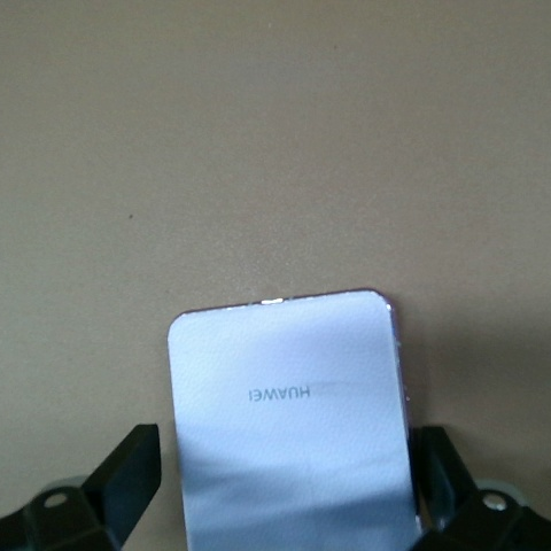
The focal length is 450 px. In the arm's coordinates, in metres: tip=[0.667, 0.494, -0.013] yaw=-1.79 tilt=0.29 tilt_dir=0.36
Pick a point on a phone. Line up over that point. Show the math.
Phone: at (289, 425)
Where the gripper would land: (295, 438)
Offset right in the picture ≈ 0.004 m
Offset up in the picture ≈ 0.009 m
Picture right, in the arm's axes = (cos(yaw), sin(yaw)) = (cos(-1.79), sin(-1.79)) = (-0.217, -0.976)
Picture up, in the arm's axes = (-sin(yaw), cos(yaw)) = (0.976, -0.217)
Move = offset right × picture right + offset up × picture up = 0.004 × (-0.217, -0.976) + 0.009 × (0.976, -0.217) = (0.008, -0.006) m
New position = tip + move = (0.667, 0.494) + (0.008, -0.006) = (0.675, 0.488) m
Length of the move = √(0.008² + (-0.006)²) = 0.010 m
Lined up to begin with (within 0.02 m)? 0.010 < 0.02, so yes
